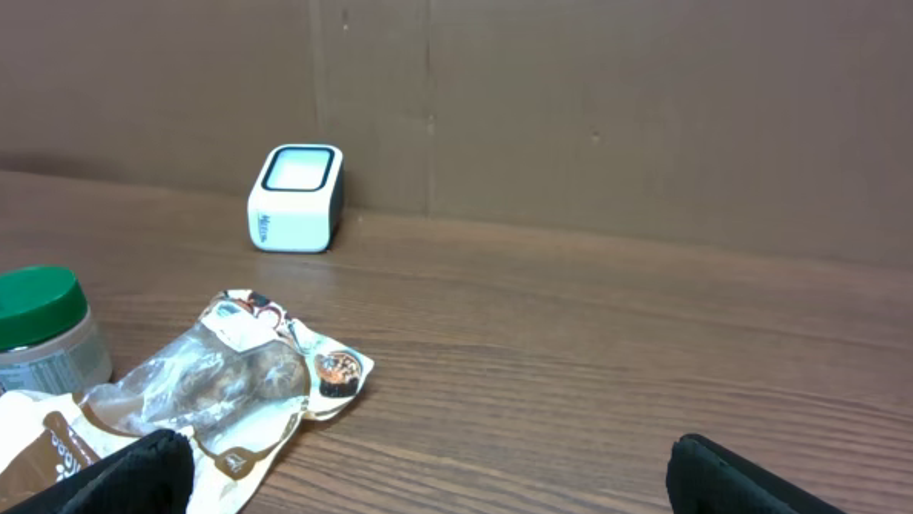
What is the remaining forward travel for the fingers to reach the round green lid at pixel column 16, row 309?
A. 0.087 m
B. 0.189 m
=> B.
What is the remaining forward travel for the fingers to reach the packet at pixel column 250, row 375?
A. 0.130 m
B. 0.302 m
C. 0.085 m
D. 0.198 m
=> D.
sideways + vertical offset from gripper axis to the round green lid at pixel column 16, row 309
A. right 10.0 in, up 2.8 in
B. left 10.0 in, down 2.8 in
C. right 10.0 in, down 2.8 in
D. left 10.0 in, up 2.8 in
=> B.
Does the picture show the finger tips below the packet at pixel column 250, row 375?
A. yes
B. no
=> A.
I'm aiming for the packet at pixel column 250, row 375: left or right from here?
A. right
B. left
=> B.
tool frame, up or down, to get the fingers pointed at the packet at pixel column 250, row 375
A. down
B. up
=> A.
